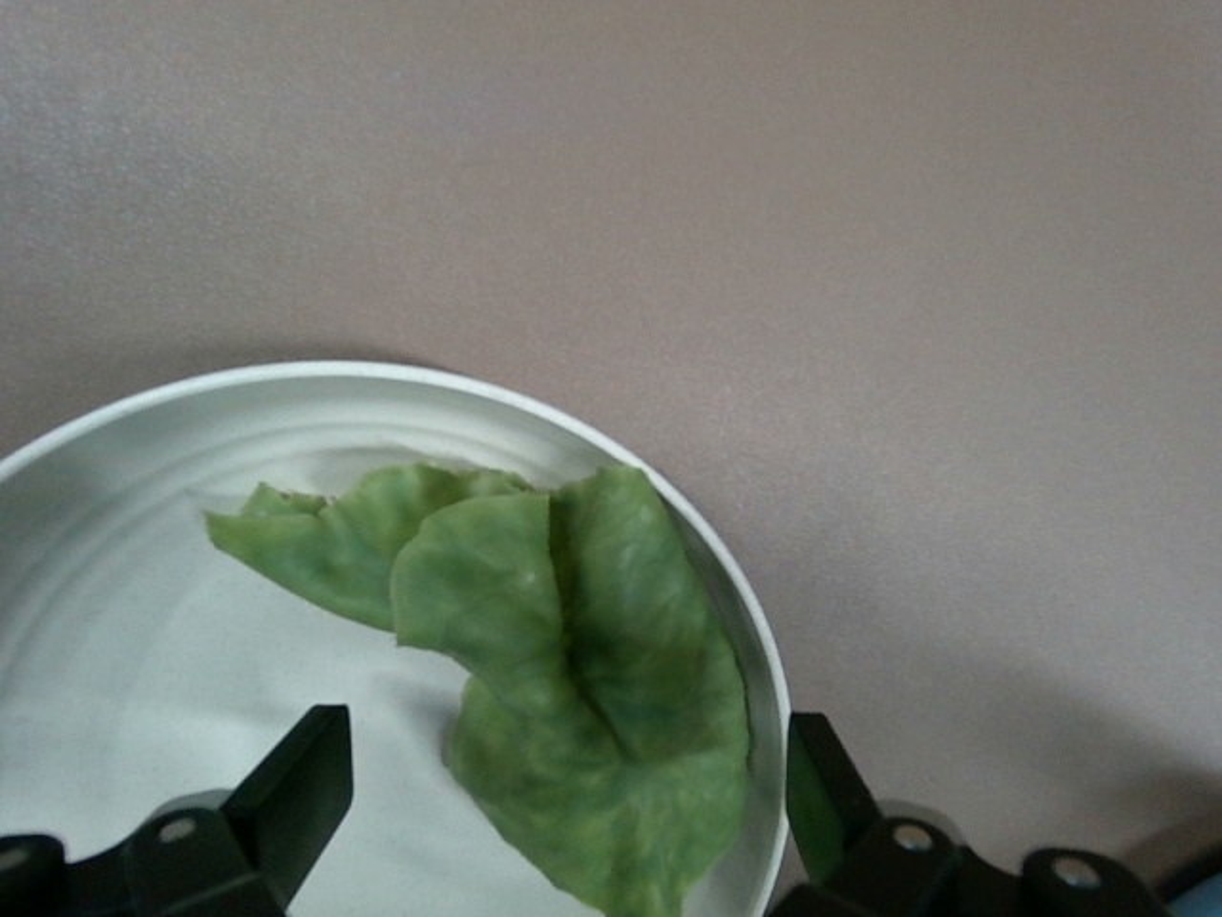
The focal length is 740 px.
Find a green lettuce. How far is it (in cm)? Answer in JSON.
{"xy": [600, 736], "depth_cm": 14.9}
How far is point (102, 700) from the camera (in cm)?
15.7
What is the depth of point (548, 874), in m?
0.162
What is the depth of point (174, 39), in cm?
14.8
